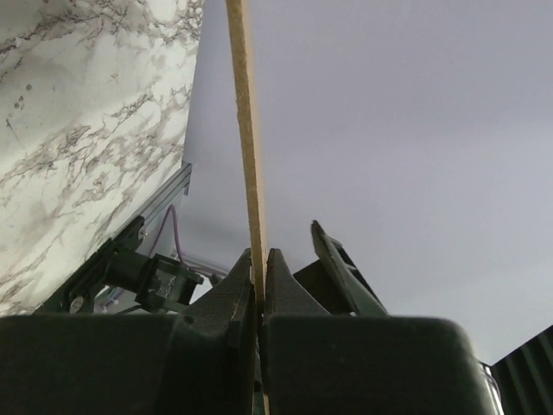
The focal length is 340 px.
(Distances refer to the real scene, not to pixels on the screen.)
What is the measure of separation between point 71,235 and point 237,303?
0.431 metres

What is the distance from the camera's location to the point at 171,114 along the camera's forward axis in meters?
0.600

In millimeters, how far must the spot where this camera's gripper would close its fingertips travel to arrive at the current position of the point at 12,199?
298

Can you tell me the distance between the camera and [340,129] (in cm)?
66.5

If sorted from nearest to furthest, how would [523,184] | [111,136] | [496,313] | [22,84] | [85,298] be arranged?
[22,84], [111,136], [85,298], [523,184], [496,313]

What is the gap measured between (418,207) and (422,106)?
0.703 ft

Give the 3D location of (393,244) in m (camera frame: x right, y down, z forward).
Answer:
(0.263, 0.075, 0.781)

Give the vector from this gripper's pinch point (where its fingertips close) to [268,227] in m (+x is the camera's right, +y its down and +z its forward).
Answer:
(-0.021, 0.021, 0.687)

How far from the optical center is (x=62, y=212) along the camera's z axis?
396mm

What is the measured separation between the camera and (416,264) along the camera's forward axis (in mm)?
798

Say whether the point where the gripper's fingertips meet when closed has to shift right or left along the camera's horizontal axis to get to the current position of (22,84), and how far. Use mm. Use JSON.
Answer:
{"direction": "left", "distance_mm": 209}

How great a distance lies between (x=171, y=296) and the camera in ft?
1.714

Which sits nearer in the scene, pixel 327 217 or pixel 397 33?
pixel 397 33

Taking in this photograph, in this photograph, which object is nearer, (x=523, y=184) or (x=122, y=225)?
(x=122, y=225)

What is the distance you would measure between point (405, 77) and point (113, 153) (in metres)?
0.492

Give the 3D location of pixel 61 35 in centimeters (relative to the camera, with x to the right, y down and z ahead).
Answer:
(-19.7, -15.9, 30.2)

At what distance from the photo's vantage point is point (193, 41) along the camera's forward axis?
0.577 metres

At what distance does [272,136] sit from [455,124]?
347 mm

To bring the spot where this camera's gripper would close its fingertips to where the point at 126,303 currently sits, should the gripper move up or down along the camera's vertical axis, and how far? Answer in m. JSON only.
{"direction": "down", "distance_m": 0.169}

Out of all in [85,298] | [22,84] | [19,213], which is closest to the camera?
[22,84]

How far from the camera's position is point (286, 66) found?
62.1cm

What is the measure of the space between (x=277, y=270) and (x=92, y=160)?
15.45 inches

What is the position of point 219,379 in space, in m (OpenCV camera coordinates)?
(-0.010, 0.028, 0.056)

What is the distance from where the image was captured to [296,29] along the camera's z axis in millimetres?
585

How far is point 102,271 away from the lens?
0.531 m

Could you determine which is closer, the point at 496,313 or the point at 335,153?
the point at 335,153

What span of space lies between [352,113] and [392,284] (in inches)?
17.61
